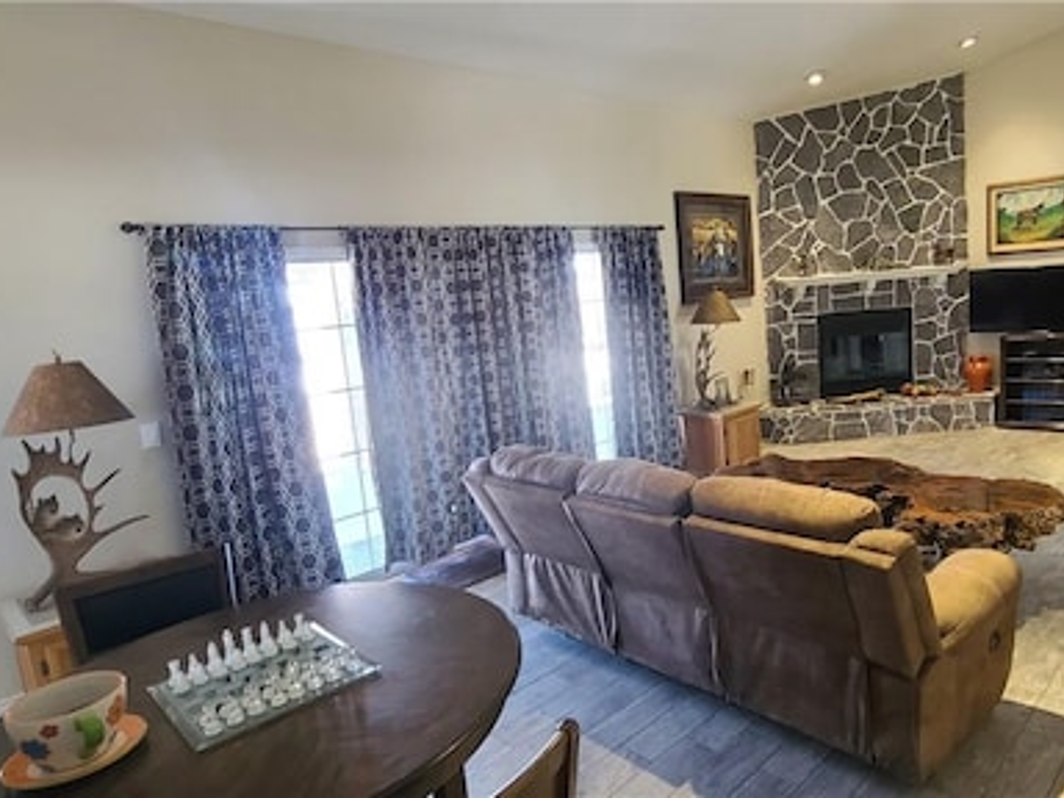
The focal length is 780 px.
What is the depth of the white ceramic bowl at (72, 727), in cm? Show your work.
Opposite edges: (5, 712), (124, 712)
Actual size ~ 23.1 cm
Size in pixels = 124 - 5 = 119 px
Distance = focal length * actual size / size in pixels = 780 * 23.1 / 119 = 151.4 cm
